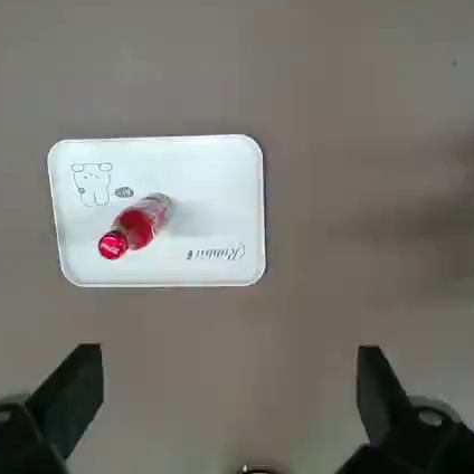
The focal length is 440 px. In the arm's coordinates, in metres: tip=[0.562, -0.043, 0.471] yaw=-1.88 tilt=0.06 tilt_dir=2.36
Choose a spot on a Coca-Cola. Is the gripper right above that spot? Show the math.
Coca-Cola: at (133, 228)
Where the gripper would land: (264, 187)
Error right in the image ≈ -0.147 m
Error up in the image ≈ -0.030 m
Image right, in the arm's axes = (cos(yaw), sin(yaw)) = (cos(-1.88), sin(-1.88)) = (-0.304, -0.953)
Image up, in the arm's axes = (-sin(yaw), cos(yaw)) = (0.953, -0.304)
Move = error right * image right + error up * image up = -0.147 * (-0.304, -0.953) + (-0.030) * (0.953, -0.304) = (0.016, 0.149) m
New position = tip + move = (0.562, -0.043) + (0.016, 0.149) = (0.578, 0.106) m
Length of the move = sqrt(0.016^2 + 0.149^2) = 0.150 m
Lined up (within 0.02 m)? 0.150 >= 0.02, so no
